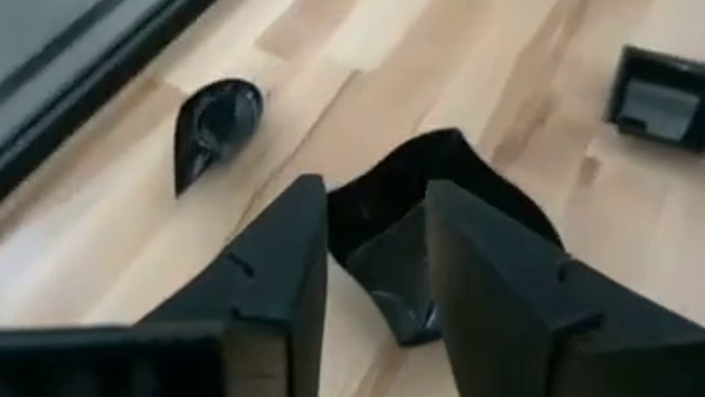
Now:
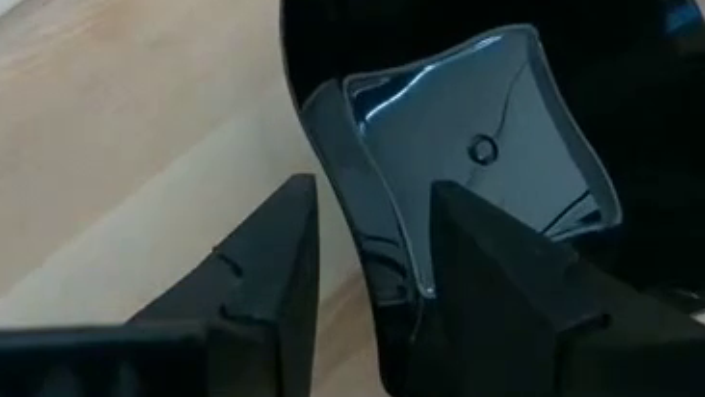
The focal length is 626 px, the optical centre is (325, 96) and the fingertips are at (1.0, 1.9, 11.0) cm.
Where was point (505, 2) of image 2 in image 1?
[411, 191]
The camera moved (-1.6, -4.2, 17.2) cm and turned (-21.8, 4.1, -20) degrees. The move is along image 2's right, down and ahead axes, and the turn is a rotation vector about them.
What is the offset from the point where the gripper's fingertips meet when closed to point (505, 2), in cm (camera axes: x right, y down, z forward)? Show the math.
Same point in image 1: (411, 191)
Lens distortion: small
With the camera's turn undone = (411, 191) rotated by (21.8, -4.1, 20) degrees = (371, -29)
Shift in x = 371 - 505 = -134 px
Pixels from centre = 371 - 325 = 46 px
Depth = (focal length × move right - pixels from centre × move ahead) / shift = (626 × (-1.6) - 46 × 17.2) / (-134) = (-1001.6 - 791.2) / (-134) = -1792.8 / (-134) = 13.4 cm
Right of the camera = (x - centre x) × depth / focal length = (505 - 325) × 13.4 / 626 = 3.9 cm
Down from the camera = (y - centre y) × depth / focal length = (2 - 96) × 13.4 / 626 = -2.0 cm
From the fingertips = (right, down, depth) - fingertips = (3.9, -2.0, 13.4) - (1.0, 1.9, 11.0) = (2.9, -3.9, 2.4) cm
Between the fingers? no
